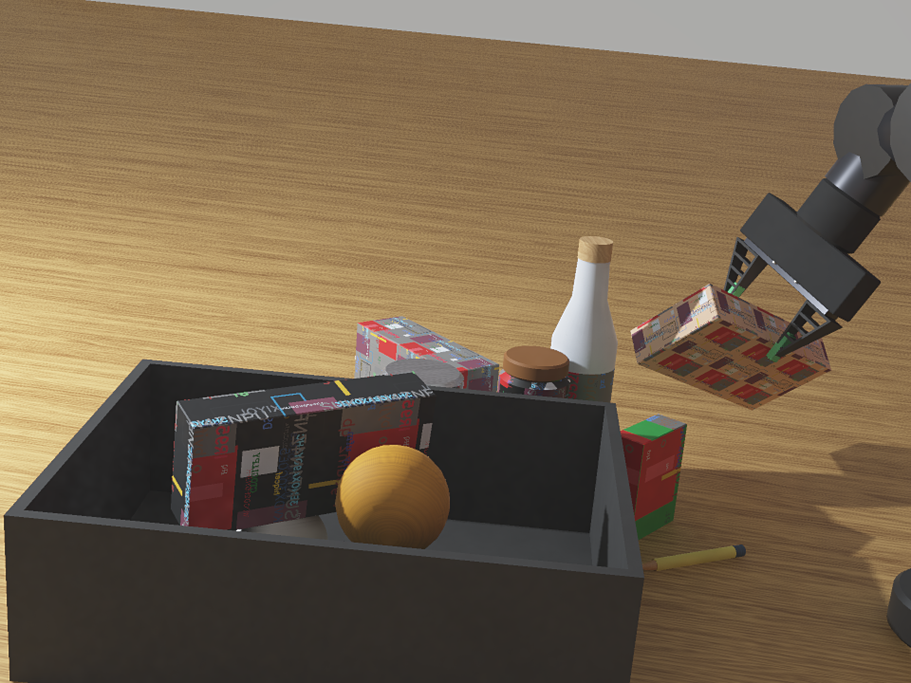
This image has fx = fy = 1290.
* **the surface at [688, 514]-the surface at [604, 682] closer to camera:** surface at [604, 682]
* **farther one between the box at [288, 447] and the pen at [695, 558]:** pen
* **farther from lens, the surface at [567, 514] or the surface at [395, 342]:** surface at [395, 342]
* **camera depth of the surface at [257, 510] (inches):** 36.3
* **the surface at [895, 416] depth value (inches):** 56.9
* **viewer distance to the surface at [86, 254] (inches):** 71.5
* **Euclidean distance the pen at [695, 558] to the surface at [257, 510] (inches):** 14.7
* **the surface at [395, 342] to the box at [288, 447] straight line (inches):** 14.9
